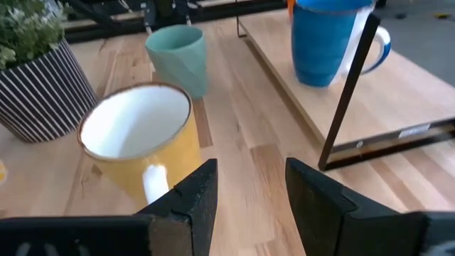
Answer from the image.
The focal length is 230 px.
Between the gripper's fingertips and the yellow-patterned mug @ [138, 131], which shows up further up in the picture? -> The yellow-patterned mug @ [138, 131]
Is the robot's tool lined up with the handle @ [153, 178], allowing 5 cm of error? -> No
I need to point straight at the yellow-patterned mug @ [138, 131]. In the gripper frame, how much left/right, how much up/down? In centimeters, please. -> 11 left; 3 down
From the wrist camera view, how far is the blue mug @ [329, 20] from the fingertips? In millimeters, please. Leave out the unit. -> 206
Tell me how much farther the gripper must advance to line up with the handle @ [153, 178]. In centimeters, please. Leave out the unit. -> 4
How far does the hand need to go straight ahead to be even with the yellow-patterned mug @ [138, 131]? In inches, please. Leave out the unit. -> 5
